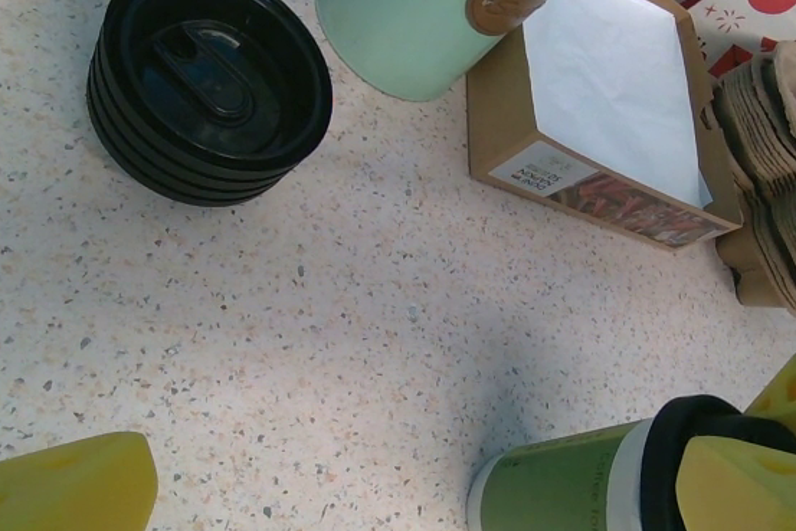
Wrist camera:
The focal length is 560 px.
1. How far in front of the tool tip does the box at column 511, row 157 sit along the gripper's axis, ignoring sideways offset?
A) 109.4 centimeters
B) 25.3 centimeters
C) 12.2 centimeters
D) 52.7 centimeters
B) 25.3 centimeters
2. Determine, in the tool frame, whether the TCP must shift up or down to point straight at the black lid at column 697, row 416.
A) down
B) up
A) down
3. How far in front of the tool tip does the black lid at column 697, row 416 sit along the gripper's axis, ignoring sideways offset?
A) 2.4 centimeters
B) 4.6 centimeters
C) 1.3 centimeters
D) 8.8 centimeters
D) 8.8 centimeters
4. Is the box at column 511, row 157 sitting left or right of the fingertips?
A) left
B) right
B) right
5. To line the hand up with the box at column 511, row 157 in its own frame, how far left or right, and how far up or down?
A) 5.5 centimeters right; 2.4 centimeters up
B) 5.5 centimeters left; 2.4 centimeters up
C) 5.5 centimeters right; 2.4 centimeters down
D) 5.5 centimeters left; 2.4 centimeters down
C) 5.5 centimeters right; 2.4 centimeters down
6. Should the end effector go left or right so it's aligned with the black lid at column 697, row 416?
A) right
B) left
A) right
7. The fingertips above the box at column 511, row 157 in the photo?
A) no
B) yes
A) no
